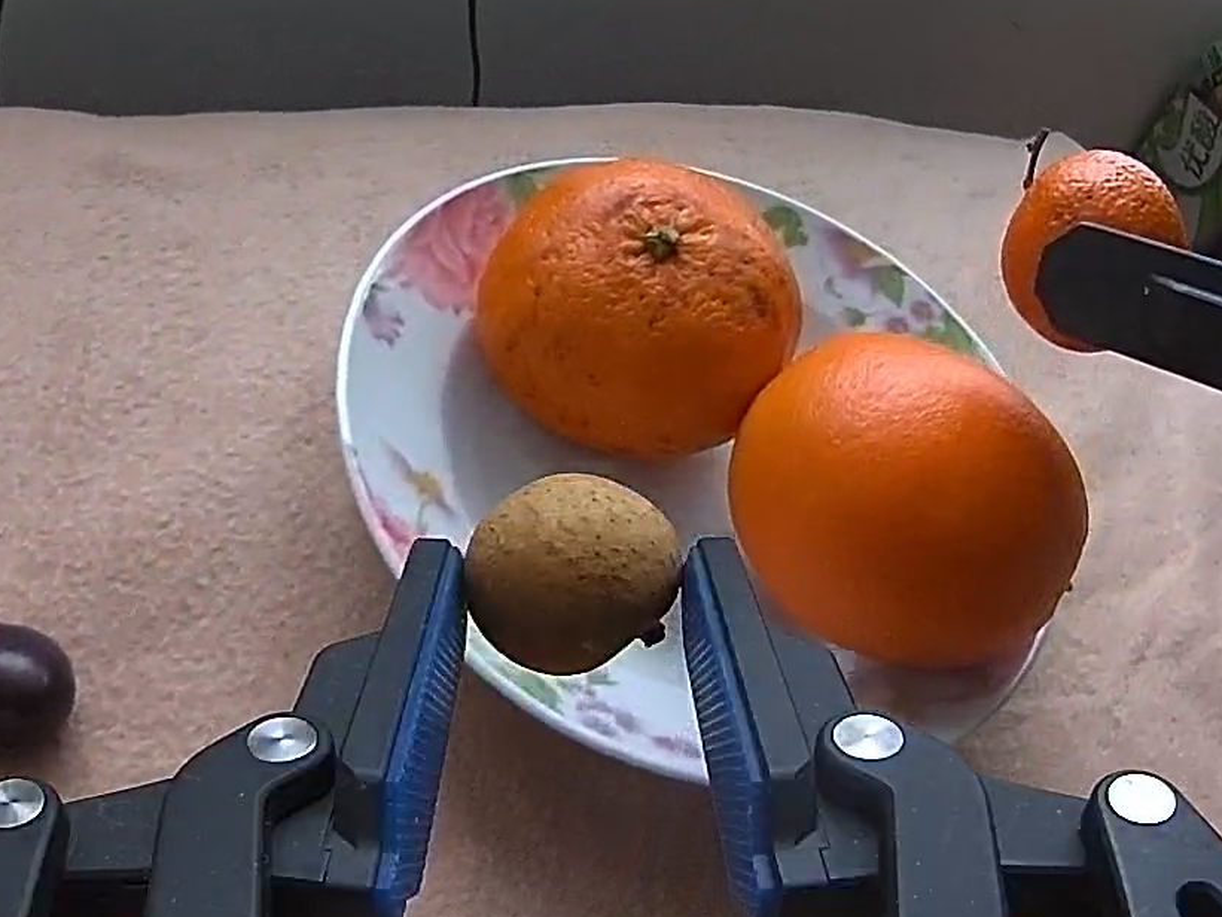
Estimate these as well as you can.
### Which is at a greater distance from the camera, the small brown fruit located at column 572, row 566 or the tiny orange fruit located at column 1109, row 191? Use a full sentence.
Of the pair the small brown fruit located at column 572, row 566 and the tiny orange fruit located at column 1109, row 191, the one farther out is the tiny orange fruit.

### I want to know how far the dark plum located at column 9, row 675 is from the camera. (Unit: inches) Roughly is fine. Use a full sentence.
The distance from the camera to the dark plum located at column 9, row 675 is 5 inches.

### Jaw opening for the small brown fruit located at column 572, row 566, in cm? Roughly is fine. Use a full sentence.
The width of the small brown fruit located at column 572, row 566 is 3 centimetres.

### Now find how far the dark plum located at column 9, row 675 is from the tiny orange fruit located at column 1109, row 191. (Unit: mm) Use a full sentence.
The distance of the tiny orange fruit located at column 1109, row 191 from the dark plum located at column 9, row 675 is about 211 millimetres.

